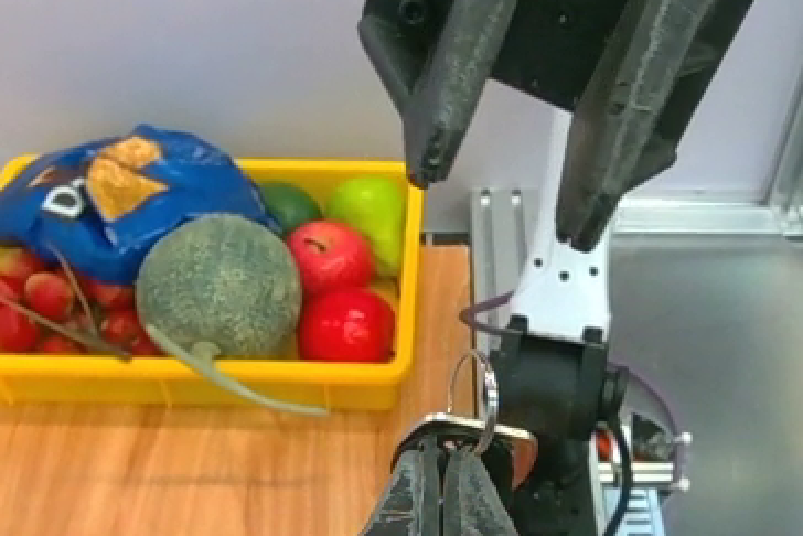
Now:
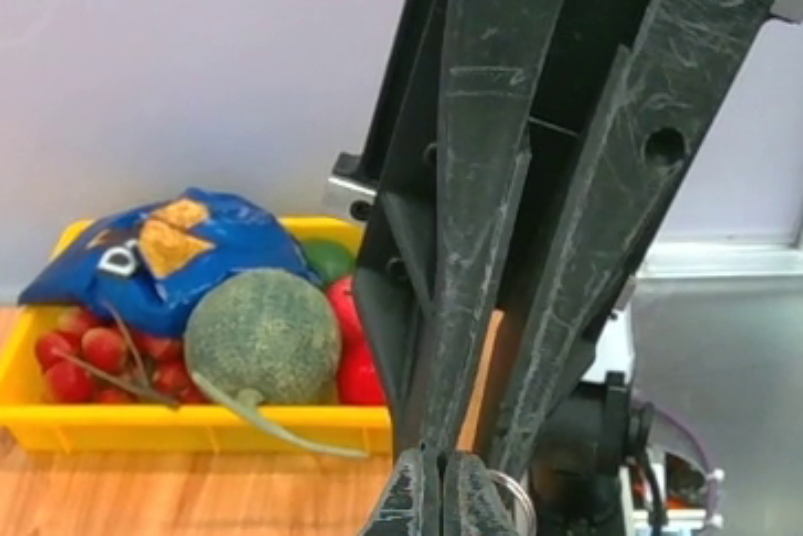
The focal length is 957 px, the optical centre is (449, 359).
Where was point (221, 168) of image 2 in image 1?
[175, 101]
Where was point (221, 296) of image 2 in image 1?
[176, 243]
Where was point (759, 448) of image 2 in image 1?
[726, 409]
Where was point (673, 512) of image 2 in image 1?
[636, 469]
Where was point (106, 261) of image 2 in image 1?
[51, 201]
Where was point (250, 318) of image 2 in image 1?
[207, 267]
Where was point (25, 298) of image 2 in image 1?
out of view
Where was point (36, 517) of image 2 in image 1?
out of view
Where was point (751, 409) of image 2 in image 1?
[718, 370]
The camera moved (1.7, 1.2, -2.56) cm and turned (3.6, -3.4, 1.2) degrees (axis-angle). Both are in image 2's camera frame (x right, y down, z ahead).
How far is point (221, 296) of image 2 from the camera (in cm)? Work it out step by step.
In image 1: (176, 243)
Lens distortion: small
Without the rotation = (176, 243) rotated by (-3.6, 3.4, -1.2) degrees = (236, 310)
Shift in x = 236 - 221 = 15 px
Pixels from centre = 236 - 449 = -213 px
Depth = (focal length * move right - pixels from centre * move ahead) / shift = (957 * 1.7 - (-213) * (-2.56)) / 15 = (1626.9 - 545.28) / 15 = 1081.62 / 15 = 72.1 cm
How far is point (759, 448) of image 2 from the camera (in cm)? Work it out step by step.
In image 1: (726, 409)
Lens distortion: small
Without the rotation = (726, 409) rotated by (-3.6, 3.4, -1.2) degrees = (792, 465)
Shift in x = 792 - 759 = 33 px
Pixels from centre = 792 - 449 = 343 px
Depth = (focal length * move right - pixels from centre * move ahead) / shift = (957 * 1.7 - 343 * (-2.56)) / 33 = (1626.9 - (-878.08)) / 33 = 2504.98 / 33 = 75.9 cm
